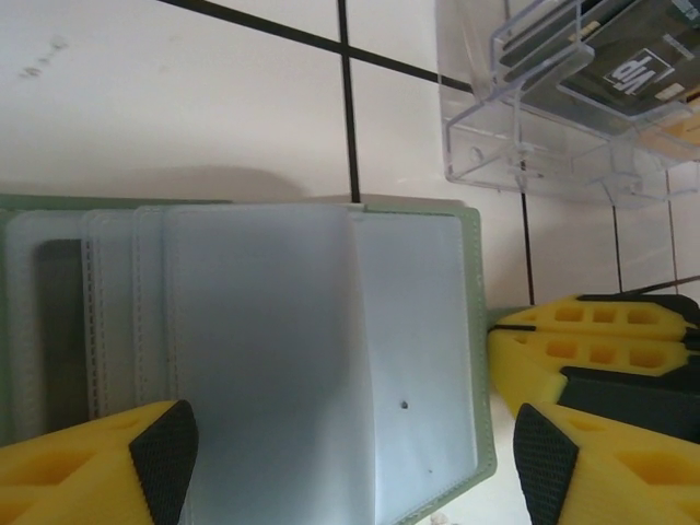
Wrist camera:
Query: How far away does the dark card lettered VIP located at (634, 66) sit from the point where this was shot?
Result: Around 15.4 cm.
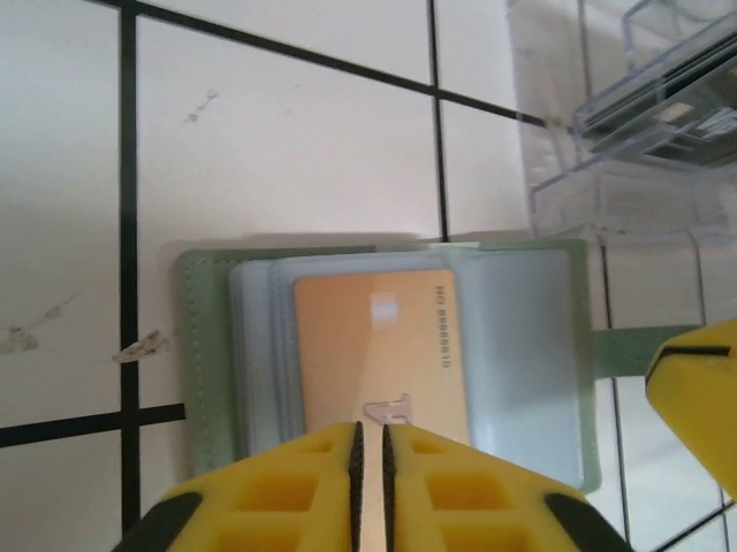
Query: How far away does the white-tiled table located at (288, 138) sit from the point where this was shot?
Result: Around 13.1 cm.
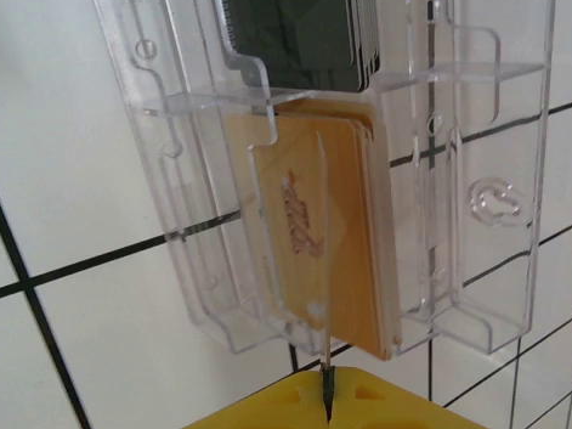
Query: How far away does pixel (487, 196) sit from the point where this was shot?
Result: Around 29.5 cm.
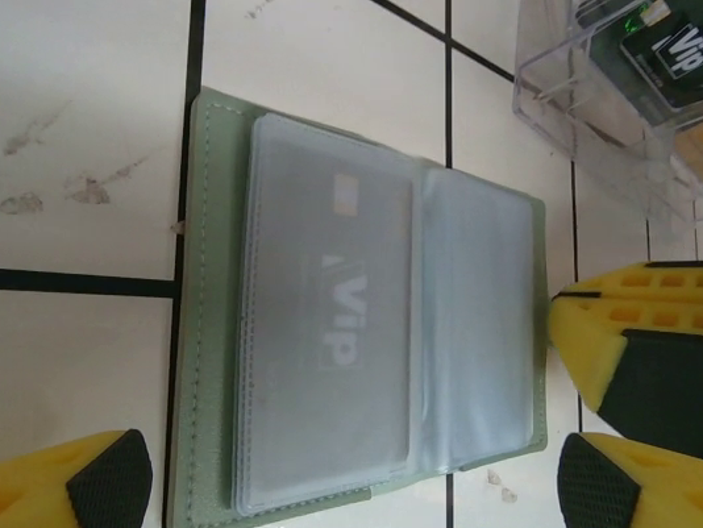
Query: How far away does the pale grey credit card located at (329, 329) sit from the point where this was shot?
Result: Around 13.8 cm.
